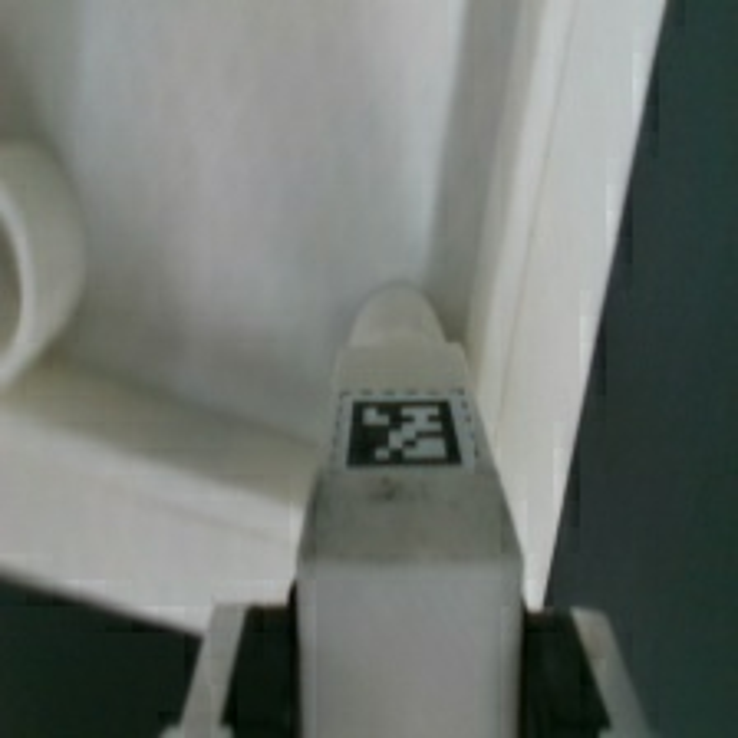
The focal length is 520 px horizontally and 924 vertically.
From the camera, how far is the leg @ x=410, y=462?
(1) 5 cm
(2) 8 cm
(2) 8 cm
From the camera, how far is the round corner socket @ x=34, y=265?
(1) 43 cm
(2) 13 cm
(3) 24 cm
(2) 13 cm
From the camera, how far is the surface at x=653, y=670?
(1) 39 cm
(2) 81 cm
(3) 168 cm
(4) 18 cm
(4) 18 cm
